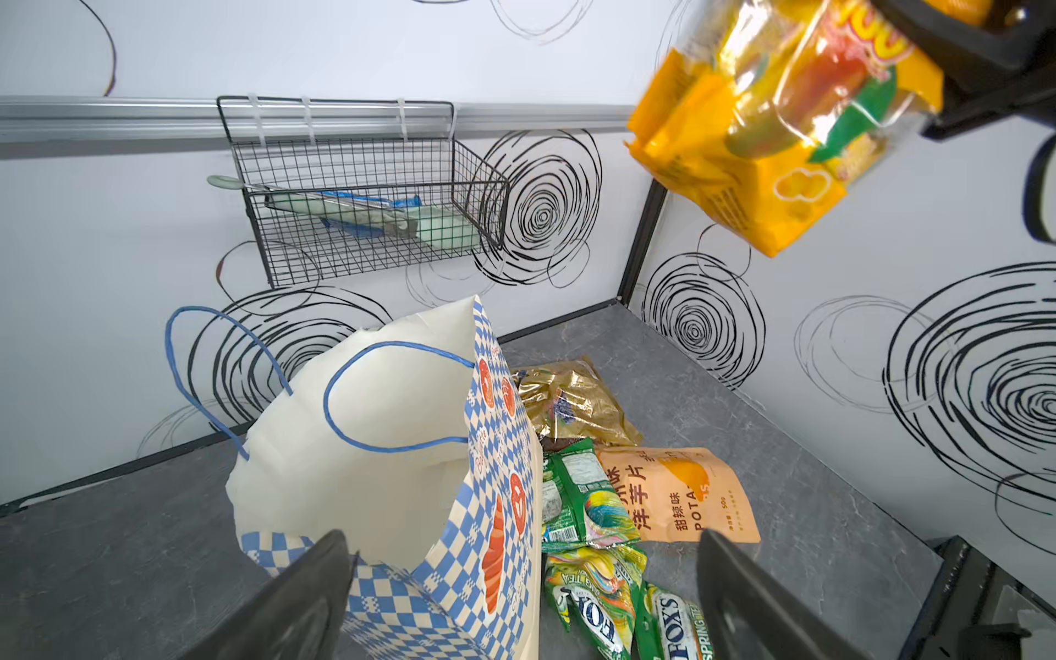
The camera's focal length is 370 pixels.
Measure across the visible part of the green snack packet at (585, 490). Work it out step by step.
Actual span ≈ 15.6 cm
Endpoints: (581, 440), (591, 545)
Span in the image = √((591 - 581)² + (545 - 440)²) = 105 px
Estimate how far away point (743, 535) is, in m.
0.505
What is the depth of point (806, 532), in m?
0.565
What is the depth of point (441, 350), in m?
0.393
